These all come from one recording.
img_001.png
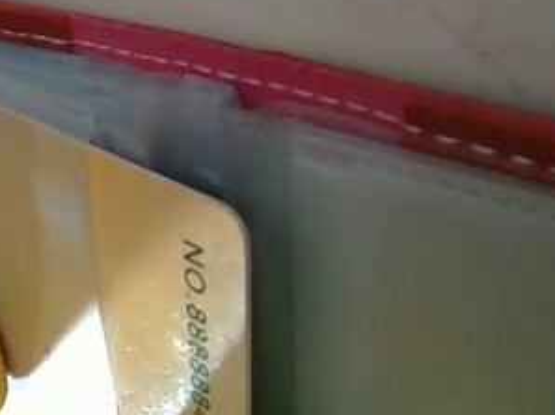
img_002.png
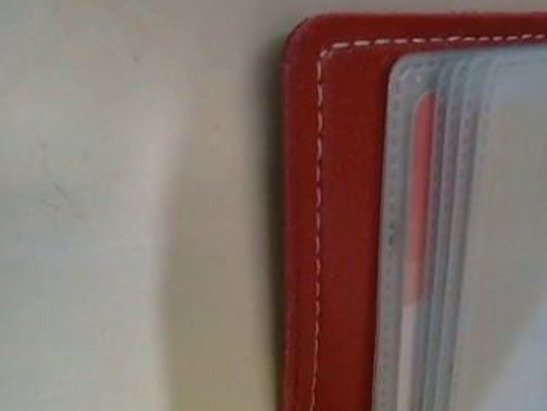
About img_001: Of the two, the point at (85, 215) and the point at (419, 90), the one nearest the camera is the point at (419, 90).
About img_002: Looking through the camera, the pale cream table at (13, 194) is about 6.0 cm away.
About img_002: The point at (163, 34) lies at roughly 6.3 cm from the camera.
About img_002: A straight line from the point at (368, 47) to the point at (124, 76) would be 2.8 cm long.
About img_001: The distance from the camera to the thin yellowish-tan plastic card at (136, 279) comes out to 8.1 cm.
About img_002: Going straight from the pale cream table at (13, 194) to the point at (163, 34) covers 2.1 cm.
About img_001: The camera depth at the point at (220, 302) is 7.4 cm.
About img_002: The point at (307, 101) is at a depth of 6.9 cm.
